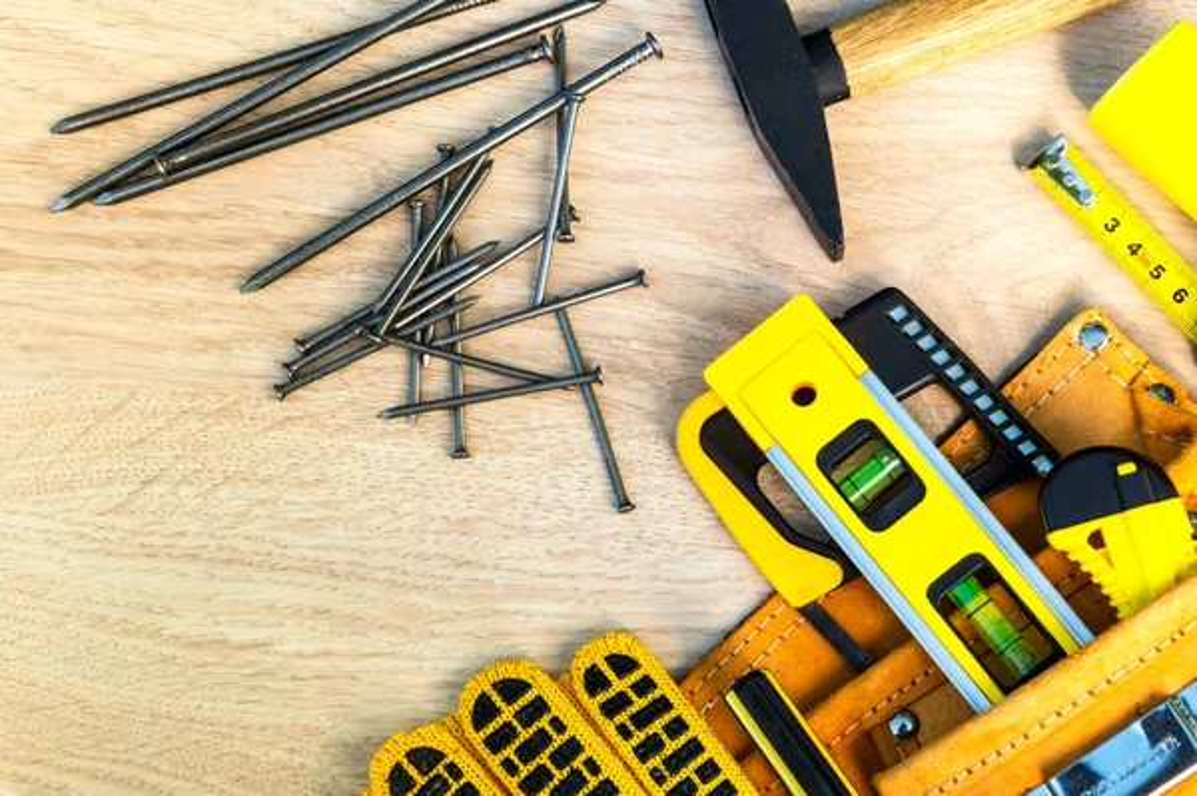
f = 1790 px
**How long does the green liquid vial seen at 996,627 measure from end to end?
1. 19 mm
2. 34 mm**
2

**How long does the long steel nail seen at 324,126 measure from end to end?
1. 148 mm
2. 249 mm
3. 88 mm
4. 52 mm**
1

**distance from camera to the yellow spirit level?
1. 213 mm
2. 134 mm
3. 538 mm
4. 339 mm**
3

